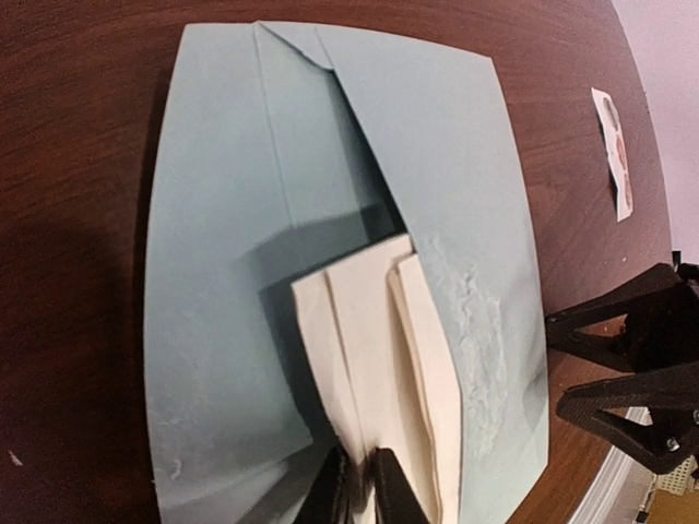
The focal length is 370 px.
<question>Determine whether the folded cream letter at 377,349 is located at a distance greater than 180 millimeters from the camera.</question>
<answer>No</answer>
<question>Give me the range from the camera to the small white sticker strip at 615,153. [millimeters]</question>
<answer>Approximately 252 millimeters</answer>
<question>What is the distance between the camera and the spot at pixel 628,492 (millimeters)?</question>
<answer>Approximately 384 millimeters</answer>
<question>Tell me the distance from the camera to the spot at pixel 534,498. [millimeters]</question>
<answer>Approximately 182 millimeters</answer>
